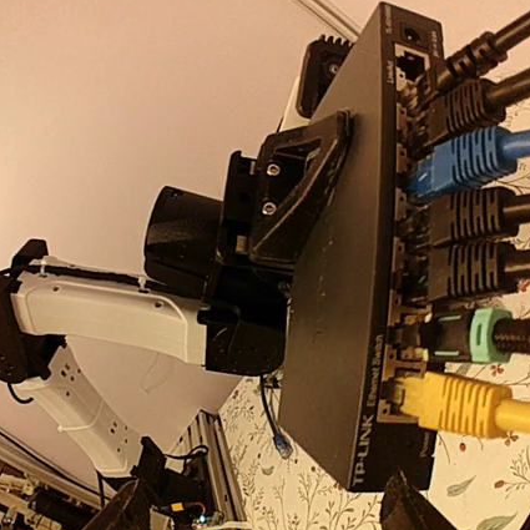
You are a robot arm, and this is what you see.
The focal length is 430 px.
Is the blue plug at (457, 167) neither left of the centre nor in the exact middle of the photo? yes
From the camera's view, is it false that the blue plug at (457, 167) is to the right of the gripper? no
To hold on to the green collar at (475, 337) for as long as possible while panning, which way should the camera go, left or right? right
